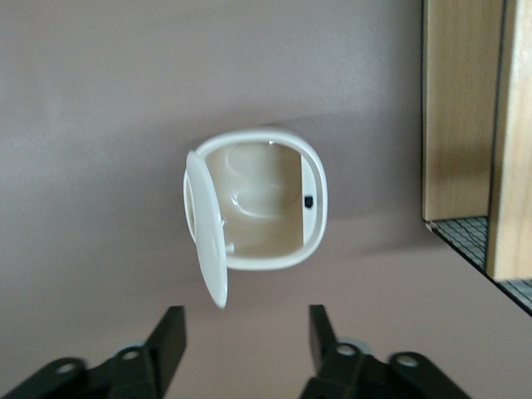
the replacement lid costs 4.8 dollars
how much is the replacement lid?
4.8 dollars

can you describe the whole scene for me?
a white container with its lid swung open sits on a plain greyish surface, and it looks empty inside. a light wooden piece with dark mesh is at the right edge, and two black gripper fingers poke in from the bottom.

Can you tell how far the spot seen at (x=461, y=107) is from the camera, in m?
0.371 m from the camera.

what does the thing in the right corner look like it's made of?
it looks like light wood panels with a dark wire mesh at the base.

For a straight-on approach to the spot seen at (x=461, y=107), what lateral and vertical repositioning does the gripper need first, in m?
Move the gripper 0.233 m right and 0.133 m up.

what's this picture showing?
a gripper's view of an open white container on a plain surface, with part of a wooden structure off to the right.

